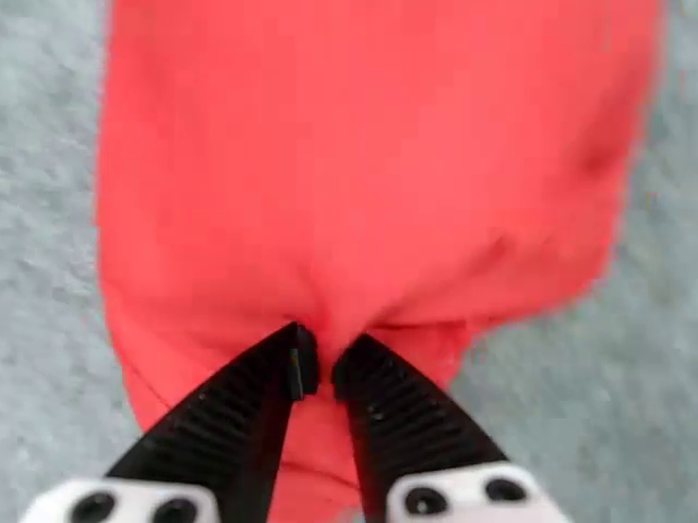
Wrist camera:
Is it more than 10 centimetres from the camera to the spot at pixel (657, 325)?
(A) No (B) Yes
(B)
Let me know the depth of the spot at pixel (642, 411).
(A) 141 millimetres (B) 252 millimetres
(A)
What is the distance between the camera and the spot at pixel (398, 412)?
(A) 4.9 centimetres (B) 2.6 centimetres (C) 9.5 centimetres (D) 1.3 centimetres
(C)
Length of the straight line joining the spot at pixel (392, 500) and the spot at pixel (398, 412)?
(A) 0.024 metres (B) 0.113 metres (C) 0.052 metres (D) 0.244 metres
(A)
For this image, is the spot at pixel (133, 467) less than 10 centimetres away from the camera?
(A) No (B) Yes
(B)
